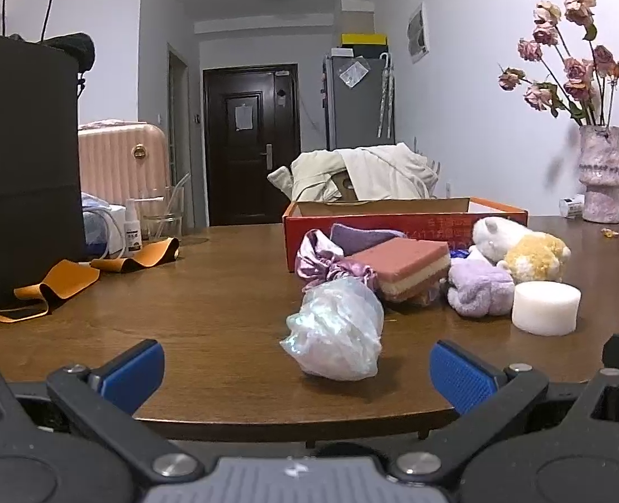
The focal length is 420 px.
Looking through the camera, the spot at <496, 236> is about 16.8 inches away.
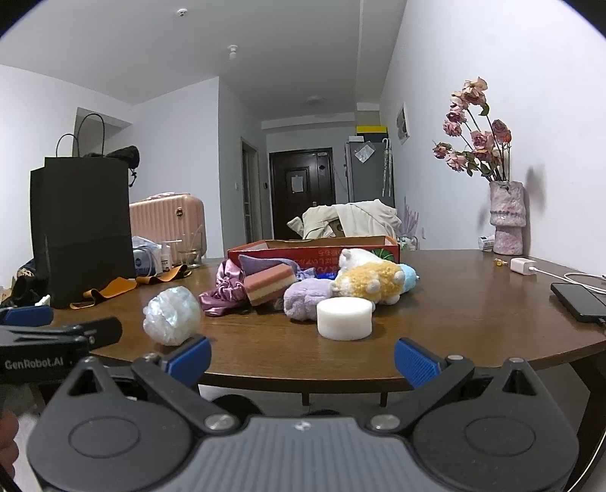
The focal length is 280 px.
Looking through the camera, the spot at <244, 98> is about 135.7 inches away.
